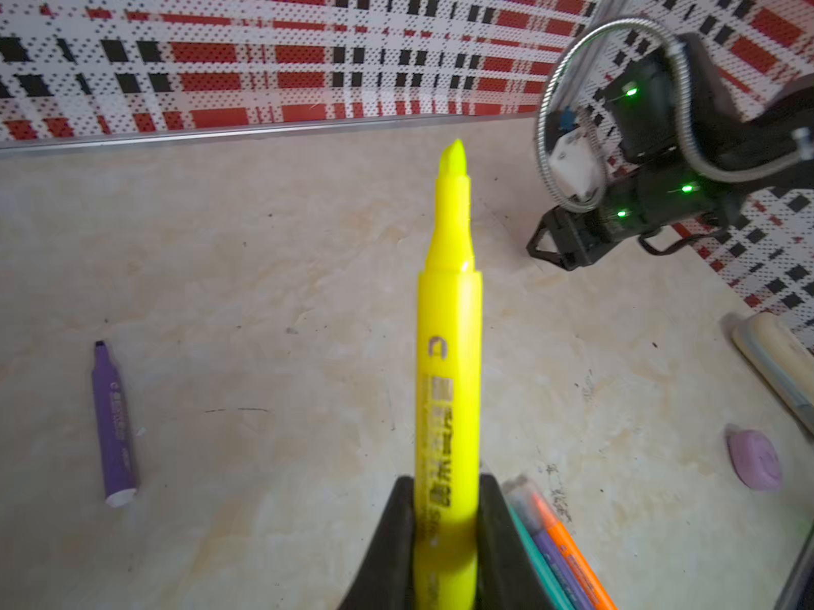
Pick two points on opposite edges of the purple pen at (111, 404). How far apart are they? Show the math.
Physical size ≈ 11.9 cm
Edge pixels: (104, 341), (124, 504)
Size in pixels = √((124 − 104)² + (504 − 341)²) = 164 px
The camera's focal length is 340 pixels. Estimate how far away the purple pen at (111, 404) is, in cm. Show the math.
Depth = focal length × physical size / size in pixels = 340 × 11.9 / 164 = 24.7 cm
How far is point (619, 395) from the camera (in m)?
0.396
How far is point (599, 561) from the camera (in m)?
0.297
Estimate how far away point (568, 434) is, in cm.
35.1
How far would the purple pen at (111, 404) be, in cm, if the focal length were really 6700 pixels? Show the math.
Depth = focal length × physical size / size in pixels = 6700 × 11.9 / 164 = 486.2 cm
